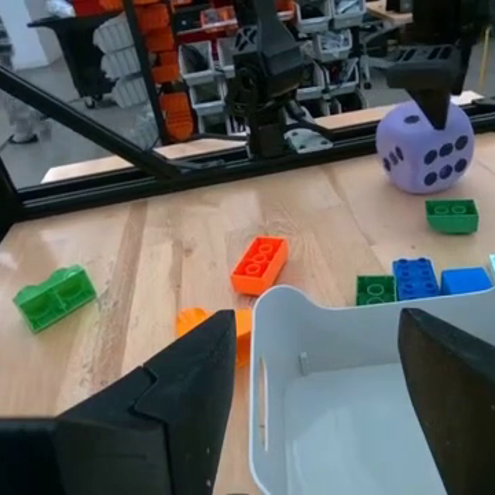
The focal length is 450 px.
the purple die left or right of hand:
right
forward fingertip travel left to the green brick seen at (46, 301) (cm):
25.8
forward distance from the fingertips along the gripper's axis to the purple die (cm):
36.3
